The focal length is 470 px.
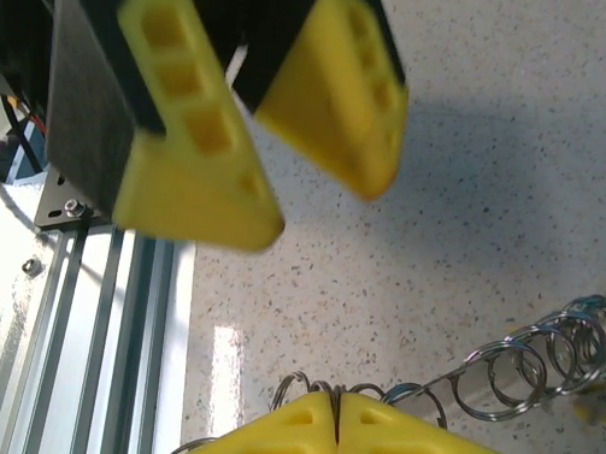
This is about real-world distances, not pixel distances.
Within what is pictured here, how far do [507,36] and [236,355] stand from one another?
0.318 meters

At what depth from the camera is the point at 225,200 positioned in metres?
0.105

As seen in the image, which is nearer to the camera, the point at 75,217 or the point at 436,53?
the point at 75,217

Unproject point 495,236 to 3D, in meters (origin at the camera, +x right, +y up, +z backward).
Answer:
(0.116, -0.006, -0.278)

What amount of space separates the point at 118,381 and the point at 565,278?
0.875 ft

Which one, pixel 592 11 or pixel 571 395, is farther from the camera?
pixel 592 11

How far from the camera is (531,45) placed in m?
0.358

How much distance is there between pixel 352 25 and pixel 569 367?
191 millimetres

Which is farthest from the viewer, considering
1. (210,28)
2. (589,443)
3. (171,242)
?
(171,242)

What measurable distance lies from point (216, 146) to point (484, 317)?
0.198m

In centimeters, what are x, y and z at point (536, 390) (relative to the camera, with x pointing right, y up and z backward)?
(11.7, -8.2, -22.5)

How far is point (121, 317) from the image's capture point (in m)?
0.306

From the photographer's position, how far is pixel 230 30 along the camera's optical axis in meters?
0.166

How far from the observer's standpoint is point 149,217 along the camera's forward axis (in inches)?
4.31

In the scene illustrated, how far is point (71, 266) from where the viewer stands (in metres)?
0.337

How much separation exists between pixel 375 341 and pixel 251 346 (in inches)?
2.84

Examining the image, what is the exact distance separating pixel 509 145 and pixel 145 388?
0.278 meters

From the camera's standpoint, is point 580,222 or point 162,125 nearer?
point 162,125

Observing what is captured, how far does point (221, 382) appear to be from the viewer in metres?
0.267

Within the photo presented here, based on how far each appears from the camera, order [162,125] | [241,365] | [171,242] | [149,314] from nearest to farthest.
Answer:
[162,125] → [241,365] → [149,314] → [171,242]

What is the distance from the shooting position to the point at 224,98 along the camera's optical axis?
0.108 metres

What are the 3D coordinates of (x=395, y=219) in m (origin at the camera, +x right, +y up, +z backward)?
(0.059, 0.005, -0.300)

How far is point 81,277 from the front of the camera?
331 mm
